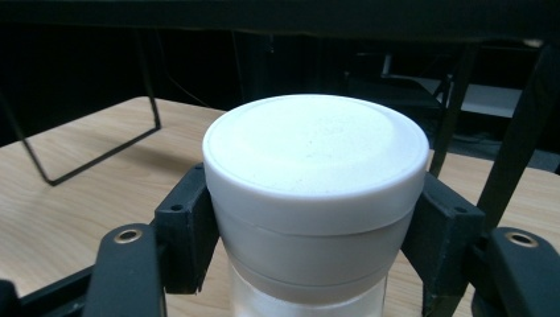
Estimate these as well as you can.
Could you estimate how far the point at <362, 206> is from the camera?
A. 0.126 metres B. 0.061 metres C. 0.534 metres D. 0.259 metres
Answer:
B.
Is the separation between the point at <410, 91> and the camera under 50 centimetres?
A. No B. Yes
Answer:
A.
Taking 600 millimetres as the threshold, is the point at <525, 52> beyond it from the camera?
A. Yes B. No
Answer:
A.
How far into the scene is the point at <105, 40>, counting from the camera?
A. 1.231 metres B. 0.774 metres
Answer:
A.
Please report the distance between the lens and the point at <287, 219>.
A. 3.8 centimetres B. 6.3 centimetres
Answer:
B.
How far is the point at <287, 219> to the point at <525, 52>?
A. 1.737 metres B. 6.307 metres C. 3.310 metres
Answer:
A.
